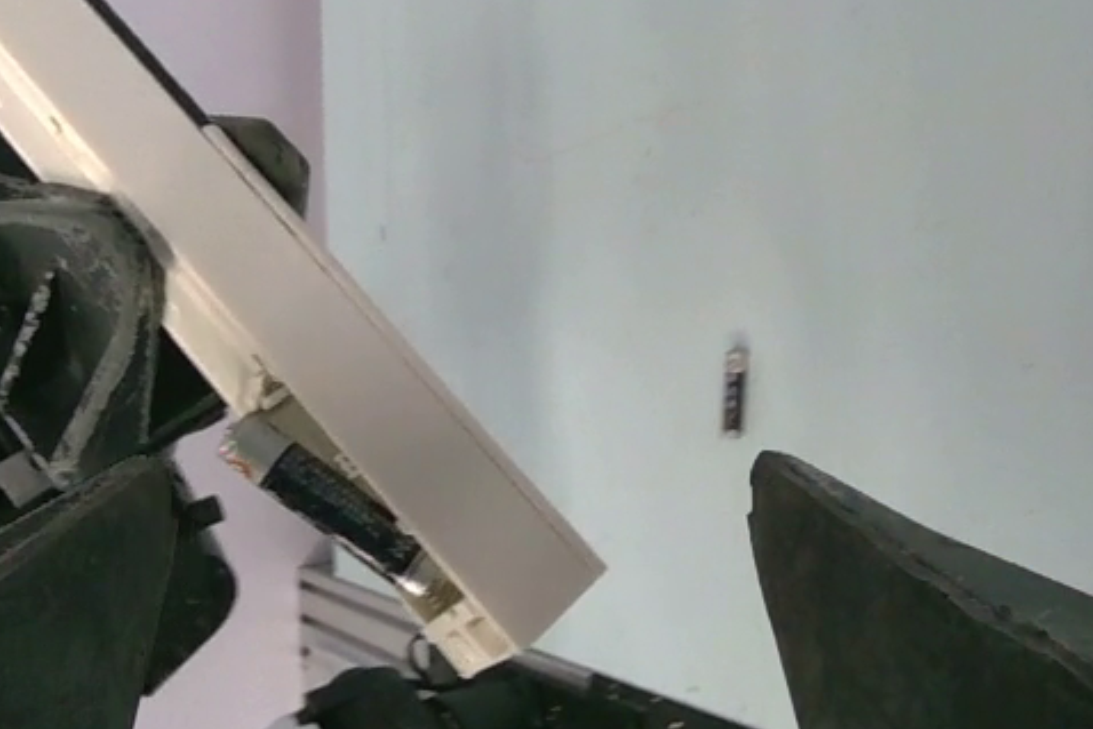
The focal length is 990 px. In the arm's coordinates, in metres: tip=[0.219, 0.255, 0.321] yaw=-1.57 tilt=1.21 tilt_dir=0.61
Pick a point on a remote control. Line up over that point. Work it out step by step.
Remote control: pixel (277, 353)
Spot straight below the gripper: (485, 478)
Error right in the picture ≈ -0.021 m
Error up in the picture ≈ 0.019 m
Picture right, in the arm's axes = (cos(yaw), sin(yaw)) = (cos(-1.57), sin(-1.57)) = (0.001, -1.000)
Picture up, in the arm's axes = (-sin(yaw), cos(yaw)) = (1.000, 0.001)
Move = error right * picture right + error up * picture up = -0.021 * (0.001, -1.000) + 0.019 * (1.000, 0.001) = (0.019, 0.021) m
New position = tip + move = (0.219, 0.255) + (0.019, 0.021) = (0.238, 0.276) m
Length of the move = sqrt(0.019^2 + 0.021^2) = 0.028 m
Lined up before moving (within 0.02 m)? 0.028 >= 0.02, so no
